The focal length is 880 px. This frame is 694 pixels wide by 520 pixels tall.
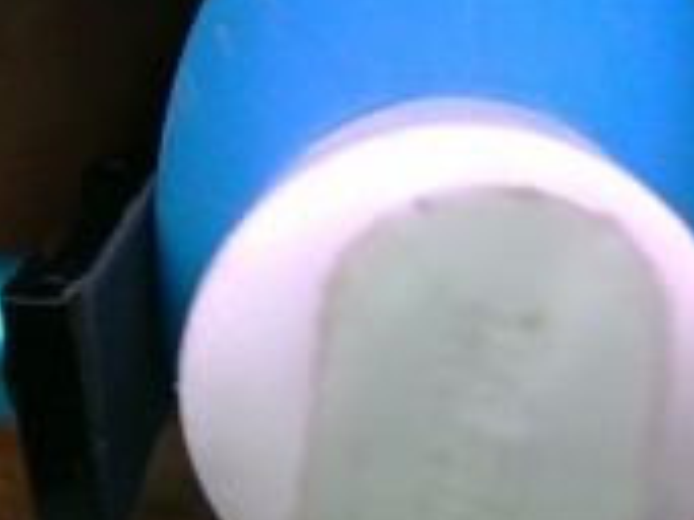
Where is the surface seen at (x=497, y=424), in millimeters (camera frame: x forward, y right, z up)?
(65, 11, -12)

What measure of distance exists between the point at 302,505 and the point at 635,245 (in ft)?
0.10

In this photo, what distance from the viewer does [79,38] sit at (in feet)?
0.48

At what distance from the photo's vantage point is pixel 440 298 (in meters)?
0.06

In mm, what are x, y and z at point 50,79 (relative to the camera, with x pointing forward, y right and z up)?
(139, -47, 29)

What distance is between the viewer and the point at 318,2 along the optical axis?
7.7 centimetres

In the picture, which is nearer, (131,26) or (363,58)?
(363,58)

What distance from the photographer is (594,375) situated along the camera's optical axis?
0.210ft

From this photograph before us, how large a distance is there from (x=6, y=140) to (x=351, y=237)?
0.09 metres

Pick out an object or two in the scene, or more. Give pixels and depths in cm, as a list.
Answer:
- white cap [452,290]: 6.3 cm

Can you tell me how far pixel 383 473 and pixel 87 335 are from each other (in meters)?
0.03

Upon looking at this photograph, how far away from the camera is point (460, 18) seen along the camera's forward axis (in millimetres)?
73

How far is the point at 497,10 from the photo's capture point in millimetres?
73

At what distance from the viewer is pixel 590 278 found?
62mm

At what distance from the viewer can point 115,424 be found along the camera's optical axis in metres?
0.08

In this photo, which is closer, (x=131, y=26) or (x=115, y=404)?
(x=115, y=404)
